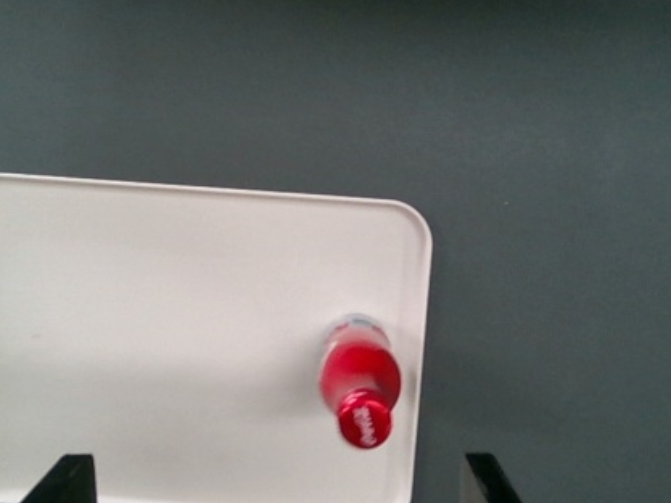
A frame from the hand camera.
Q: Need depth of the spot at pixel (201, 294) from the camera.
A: 19.1 inches.
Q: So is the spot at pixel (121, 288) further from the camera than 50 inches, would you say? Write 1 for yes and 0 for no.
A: 0
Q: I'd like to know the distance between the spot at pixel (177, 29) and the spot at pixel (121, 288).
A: 8.1 inches.
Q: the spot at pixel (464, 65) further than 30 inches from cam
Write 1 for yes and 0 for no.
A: 0
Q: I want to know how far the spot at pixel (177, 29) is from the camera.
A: 18.7 inches.
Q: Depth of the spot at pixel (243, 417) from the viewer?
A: 19.3 inches.
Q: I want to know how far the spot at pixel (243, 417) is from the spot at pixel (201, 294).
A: 4.1 inches.
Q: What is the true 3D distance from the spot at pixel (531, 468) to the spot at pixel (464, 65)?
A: 12.7 inches.
